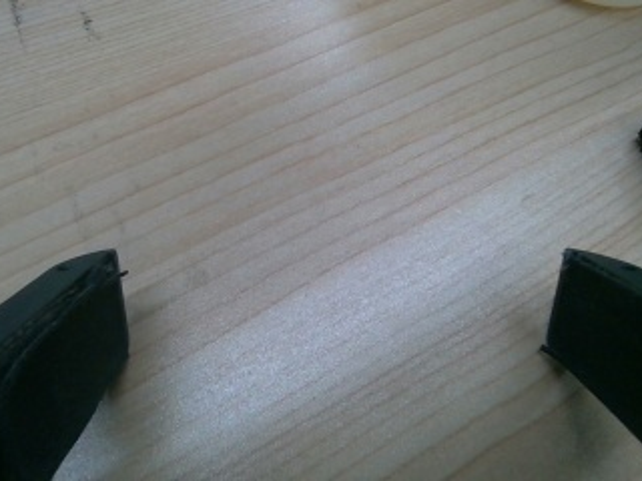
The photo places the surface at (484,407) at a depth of 3.7 inches.
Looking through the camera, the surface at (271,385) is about 3.6 inches away.
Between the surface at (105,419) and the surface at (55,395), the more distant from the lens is the surface at (105,419).
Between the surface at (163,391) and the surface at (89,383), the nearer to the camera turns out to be the surface at (89,383).
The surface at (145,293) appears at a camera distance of 3.9 inches.
